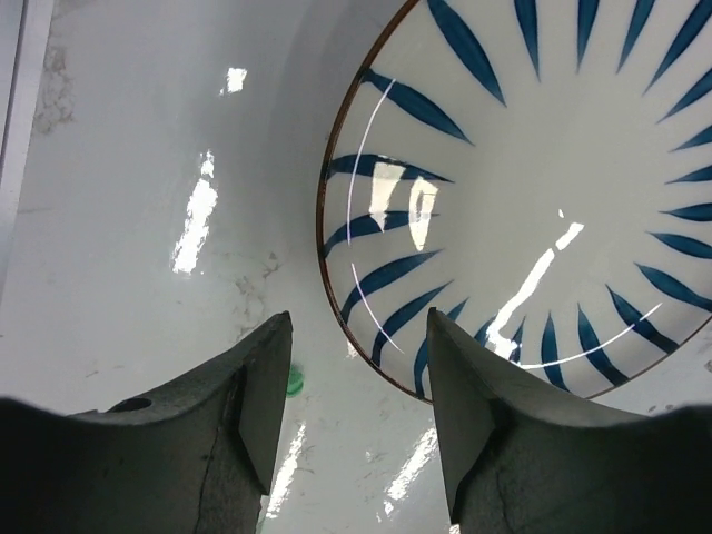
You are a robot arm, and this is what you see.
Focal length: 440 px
Forward distance along the tool axis, fingertips to the plate at pixel <517, 172>?
(A) 2.7cm
(B) 5.8cm
(B) 5.8cm
Is the plate at pixel <517, 172> on the gripper's right or left side?
(A) right
(B) left
(A) right
